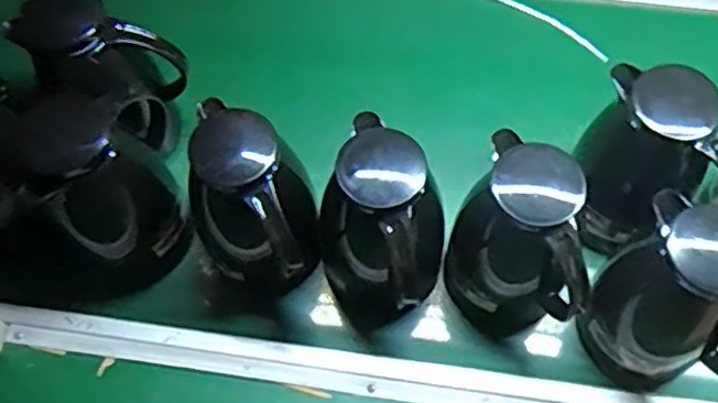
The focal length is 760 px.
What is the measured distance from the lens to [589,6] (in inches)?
39.70

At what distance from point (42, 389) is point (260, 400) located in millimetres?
234

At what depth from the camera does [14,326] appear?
81.8cm

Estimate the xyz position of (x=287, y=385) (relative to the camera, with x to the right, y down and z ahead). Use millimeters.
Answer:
(-73, 189, 777)

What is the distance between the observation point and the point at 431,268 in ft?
2.59

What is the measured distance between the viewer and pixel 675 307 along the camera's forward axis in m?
0.67

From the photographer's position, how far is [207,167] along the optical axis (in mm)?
659

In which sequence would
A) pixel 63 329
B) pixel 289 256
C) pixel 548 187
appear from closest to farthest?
pixel 548 187 < pixel 289 256 < pixel 63 329

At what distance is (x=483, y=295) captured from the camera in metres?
0.74

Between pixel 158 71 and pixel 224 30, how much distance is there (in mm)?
330

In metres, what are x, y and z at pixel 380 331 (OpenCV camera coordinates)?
(0.023, 0.141, 0.816)

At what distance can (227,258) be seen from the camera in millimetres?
775

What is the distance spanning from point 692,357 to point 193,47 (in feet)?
2.58

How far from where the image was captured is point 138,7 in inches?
42.99

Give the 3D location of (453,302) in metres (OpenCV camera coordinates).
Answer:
(0.101, 0.108, 0.810)

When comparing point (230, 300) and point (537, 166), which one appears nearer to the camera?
point (537, 166)

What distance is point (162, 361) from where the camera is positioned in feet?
2.61

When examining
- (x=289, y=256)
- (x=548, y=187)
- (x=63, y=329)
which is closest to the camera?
(x=548, y=187)

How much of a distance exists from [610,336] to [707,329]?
0.10 metres

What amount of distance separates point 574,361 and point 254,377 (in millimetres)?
334

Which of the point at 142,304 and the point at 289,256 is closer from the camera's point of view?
the point at 289,256

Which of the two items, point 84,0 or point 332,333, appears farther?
point 332,333

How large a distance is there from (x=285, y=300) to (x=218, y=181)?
0.23m
